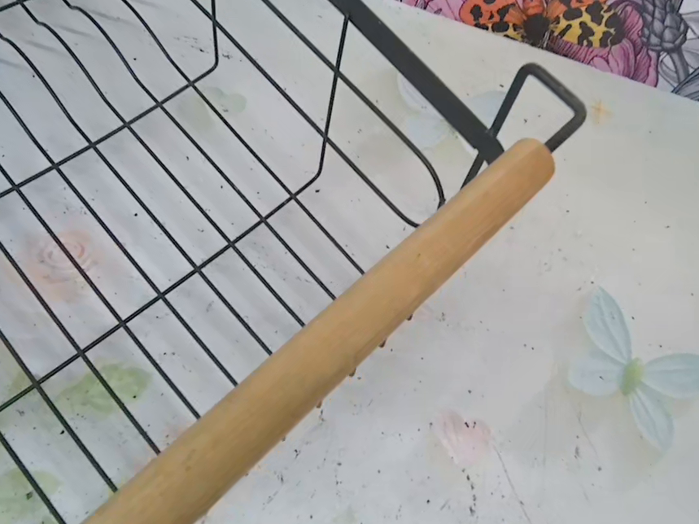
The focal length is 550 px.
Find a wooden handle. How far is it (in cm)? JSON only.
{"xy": [172, 494], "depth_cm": 13.4}
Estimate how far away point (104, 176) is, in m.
0.376
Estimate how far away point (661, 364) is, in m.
0.407
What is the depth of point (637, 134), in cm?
50.1
